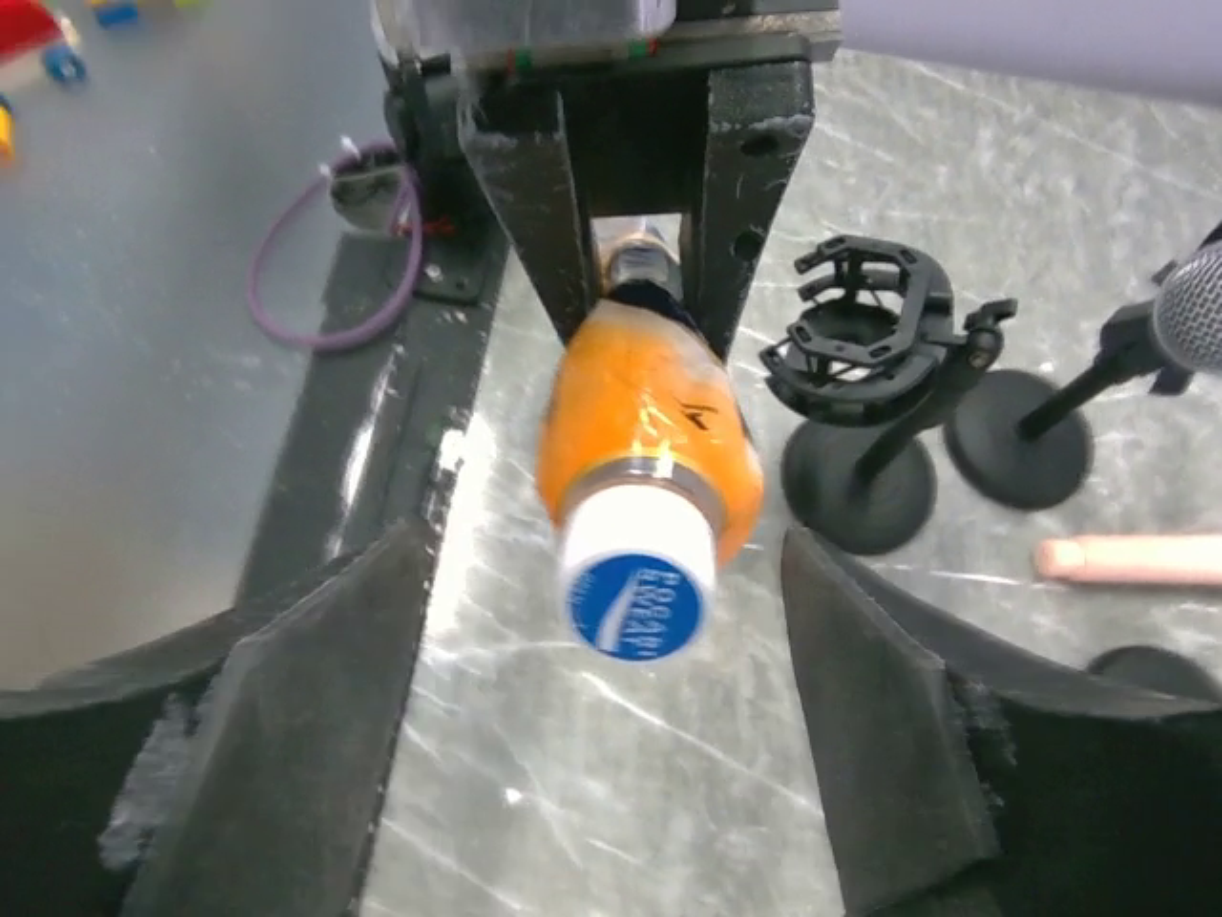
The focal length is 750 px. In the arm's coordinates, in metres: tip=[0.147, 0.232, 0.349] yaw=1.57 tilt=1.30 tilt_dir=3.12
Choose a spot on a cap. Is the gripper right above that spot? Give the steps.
Cap: pixel (638, 545)
Going straight down, the gripper lands at: (598, 547)
Gap right in the image ≈ 0.006 m
Gap up in the image ≈ -0.004 m
Image right, in the arm's axes = (cos(yaw), sin(yaw)) = (cos(1.57), sin(1.57)) = (0.001, 1.000)
Image up, in the arm's axes = (-sin(yaw), cos(yaw)) = (-1.000, 0.001)
Move = gap right · image right + gap up · image up = 0.006 · (0.001, 1.000) + (-0.004) · (-1.000, 0.001) = (0.004, 0.006) m
New position = tip + move = (0.147, 0.232) + (0.004, 0.006) = (0.151, 0.238) m
Distance to move = √(0.004² + 0.006²) = 0.007 m
Lined up (within 0.02 m)? 0.007 < 0.02, so yes
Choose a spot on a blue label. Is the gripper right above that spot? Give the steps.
Blue label: pixel (634, 606)
Going straight down, the gripper lands at: (598, 547)
Gap right in the image ≈ 0.006 m
Gap up in the image ≈ -0.013 m
Image right, in the arm's axes = (cos(yaw), sin(yaw)) = (cos(1.57), sin(1.57)) = (0.001, 1.000)
Image up, in the arm's axes = (-sin(yaw), cos(yaw)) = (-1.000, 0.001)
Move = gap right · image right + gap up · image up = 0.006 · (0.001, 1.000) + (-0.013) · (-1.000, 0.001) = (0.013, 0.006) m
New position = tip + move = (0.147, 0.232) + (0.013, 0.006) = (0.160, 0.238) m
Distance to move = √(0.013² + 0.006²) = 0.014 m
Lined up (within 0.02 m)? 0.014 < 0.02, so yes
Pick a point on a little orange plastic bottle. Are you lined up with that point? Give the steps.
Little orange plastic bottle: pixel (652, 478)
Going straight down, the gripper lands at: (598, 547)
Gap right in the image ≈ 0.010 m
Gap up in the image ≈ 0.013 m
Image right, in the arm's axes = (cos(yaw), sin(yaw)) = (cos(1.57), sin(1.57)) = (0.001, 1.000)
Image up, in the arm's axes = (-sin(yaw), cos(yaw)) = (-1.000, 0.001)
Move = gap right · image right + gap up · image up = 0.010 · (0.001, 1.000) + 0.013 · (-1.000, 0.001) = (-0.013, 0.010) m
New position = tip + move = (0.147, 0.232) + (-0.013, 0.010) = (0.134, 0.242) m
Distance to move = √((-0.013)² + 0.010²) = 0.016 m
Lined up (within 0.02 m)? 0.016 < 0.02, so yes
